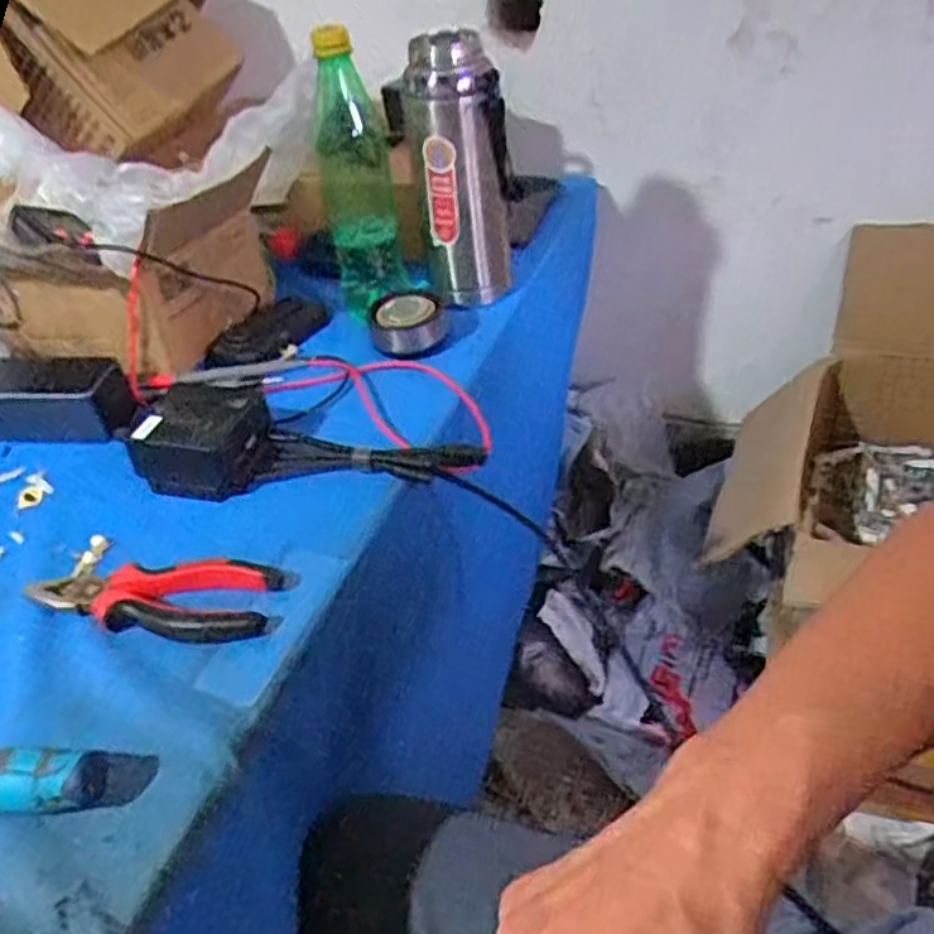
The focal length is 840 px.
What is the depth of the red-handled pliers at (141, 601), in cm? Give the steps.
Edges: (26, 594), (289, 577)
True size across the view ≈ 16.0 cm
Size in the image = √((289 - 26)² + (594 - 577)²) = 264 px
Distance = focal length × true size / size in the image = 840 × 16.0 / 264 = 50.9 cm
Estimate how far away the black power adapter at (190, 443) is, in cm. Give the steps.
Edges: (125, 443), (271, 443)
True size across the view ≈ 10.5 cm
Size in the image = 271 - 125 = 146 px
Distance = focal length × true size / size in the image = 840 × 10.5 / 146 = 60.4 cm
